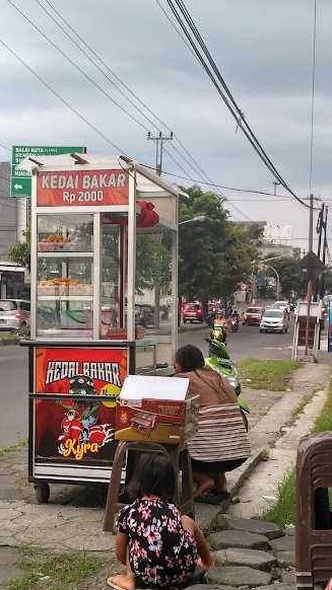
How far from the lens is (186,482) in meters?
5.58

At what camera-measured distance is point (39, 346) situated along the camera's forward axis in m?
6.46

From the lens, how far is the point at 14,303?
4085 centimetres

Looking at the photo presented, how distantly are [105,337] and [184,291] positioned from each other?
153ft

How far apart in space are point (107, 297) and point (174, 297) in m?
1.13

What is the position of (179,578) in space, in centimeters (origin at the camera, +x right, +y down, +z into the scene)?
(7, 150, 452)

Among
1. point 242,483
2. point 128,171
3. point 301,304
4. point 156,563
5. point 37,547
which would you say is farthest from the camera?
point 301,304

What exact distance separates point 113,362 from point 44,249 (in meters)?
1.03

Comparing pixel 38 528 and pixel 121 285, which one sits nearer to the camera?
pixel 38 528

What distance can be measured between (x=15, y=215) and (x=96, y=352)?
51.6m

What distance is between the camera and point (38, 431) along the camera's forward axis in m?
6.47

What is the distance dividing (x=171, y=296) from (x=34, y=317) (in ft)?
5.18

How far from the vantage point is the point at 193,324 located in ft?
182

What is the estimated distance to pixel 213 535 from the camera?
18.5ft

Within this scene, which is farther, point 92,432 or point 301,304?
point 301,304

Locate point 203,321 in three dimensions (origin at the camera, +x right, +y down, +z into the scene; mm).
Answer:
(2480, 1783, 57579)

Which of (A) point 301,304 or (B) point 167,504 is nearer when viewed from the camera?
(B) point 167,504

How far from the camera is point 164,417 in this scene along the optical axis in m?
5.26

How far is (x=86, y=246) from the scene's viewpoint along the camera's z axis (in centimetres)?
657

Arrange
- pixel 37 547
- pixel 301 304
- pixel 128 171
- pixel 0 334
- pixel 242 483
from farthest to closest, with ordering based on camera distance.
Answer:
pixel 0 334 → pixel 301 304 → pixel 242 483 → pixel 128 171 → pixel 37 547

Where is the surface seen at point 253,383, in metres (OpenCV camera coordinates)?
(1.75, 1.78, 17.45)

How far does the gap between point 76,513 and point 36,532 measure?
575 mm

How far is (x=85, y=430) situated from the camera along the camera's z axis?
252 inches
